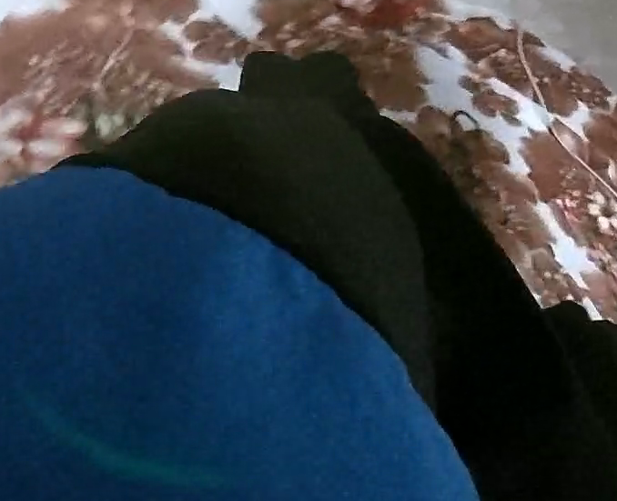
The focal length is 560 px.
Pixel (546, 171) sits sixty-three centimetres from the camera.
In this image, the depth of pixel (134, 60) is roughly forty-two centimetres.
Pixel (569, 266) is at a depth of fifty-four centimetres.
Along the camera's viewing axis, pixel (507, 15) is seventy-three centimetres out.
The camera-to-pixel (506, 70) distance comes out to sixty-eight centimetres.
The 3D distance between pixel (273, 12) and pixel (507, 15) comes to thirty-eight centimetres.
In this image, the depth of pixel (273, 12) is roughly fifty-five centimetres.
